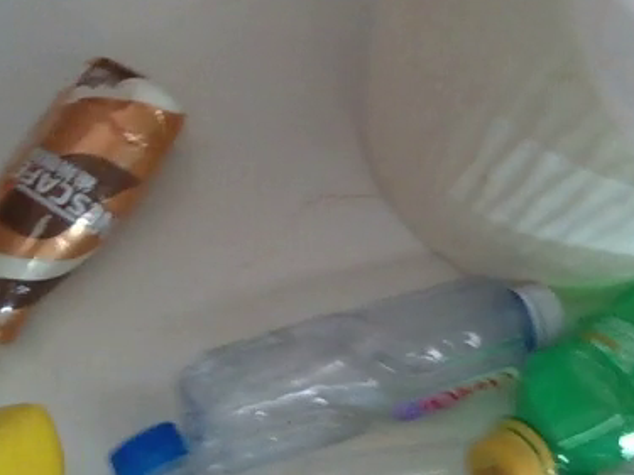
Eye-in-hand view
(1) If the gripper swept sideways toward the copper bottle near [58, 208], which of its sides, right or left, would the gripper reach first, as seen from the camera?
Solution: Right
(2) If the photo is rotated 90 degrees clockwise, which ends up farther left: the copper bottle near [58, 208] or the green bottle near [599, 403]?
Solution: The green bottle
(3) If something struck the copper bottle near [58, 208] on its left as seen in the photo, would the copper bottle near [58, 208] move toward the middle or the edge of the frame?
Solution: The middle
